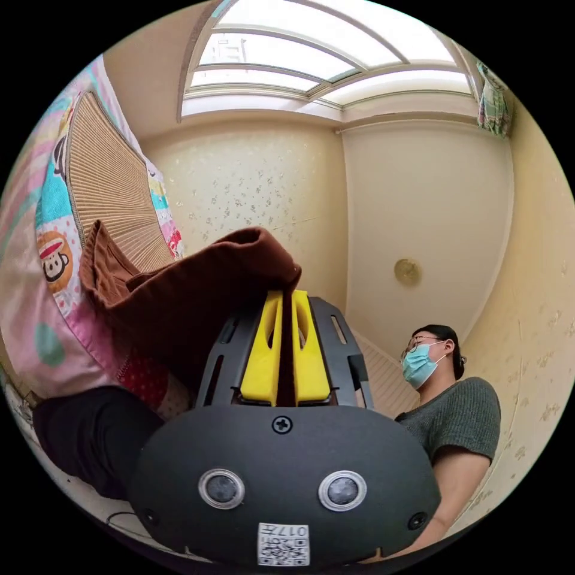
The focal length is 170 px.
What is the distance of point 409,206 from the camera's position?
5.264ft

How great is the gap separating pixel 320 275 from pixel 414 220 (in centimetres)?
176.9

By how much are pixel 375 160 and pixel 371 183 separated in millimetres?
334

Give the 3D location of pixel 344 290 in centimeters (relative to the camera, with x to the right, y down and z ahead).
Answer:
(114.1, -7.0, 346.7)

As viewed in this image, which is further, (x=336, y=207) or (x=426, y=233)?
(x=336, y=207)

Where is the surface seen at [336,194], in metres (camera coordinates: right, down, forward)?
(0.750, -1.601, 2.409)

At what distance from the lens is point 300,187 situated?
7.009 feet

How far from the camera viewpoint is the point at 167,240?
1.183 metres

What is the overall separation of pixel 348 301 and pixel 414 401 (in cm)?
264.8

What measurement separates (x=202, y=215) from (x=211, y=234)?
25.8cm

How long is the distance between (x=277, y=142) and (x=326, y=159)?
0.810 m

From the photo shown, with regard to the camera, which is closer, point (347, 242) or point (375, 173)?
point (375, 173)

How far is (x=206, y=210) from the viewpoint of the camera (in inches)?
68.93

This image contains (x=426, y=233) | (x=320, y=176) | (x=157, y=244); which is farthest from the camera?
(x=320, y=176)

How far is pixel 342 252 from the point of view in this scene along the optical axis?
2.974 m

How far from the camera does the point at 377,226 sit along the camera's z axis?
218.7cm

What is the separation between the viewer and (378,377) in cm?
314.1

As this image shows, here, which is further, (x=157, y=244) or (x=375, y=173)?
(x=375, y=173)

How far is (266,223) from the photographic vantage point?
2.166 metres

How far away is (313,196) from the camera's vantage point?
2.280m

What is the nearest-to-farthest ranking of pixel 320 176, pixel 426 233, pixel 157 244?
pixel 157 244 < pixel 426 233 < pixel 320 176

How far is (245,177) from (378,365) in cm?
431.2

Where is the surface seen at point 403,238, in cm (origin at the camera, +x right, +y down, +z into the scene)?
(152.7, -74.1, 189.7)
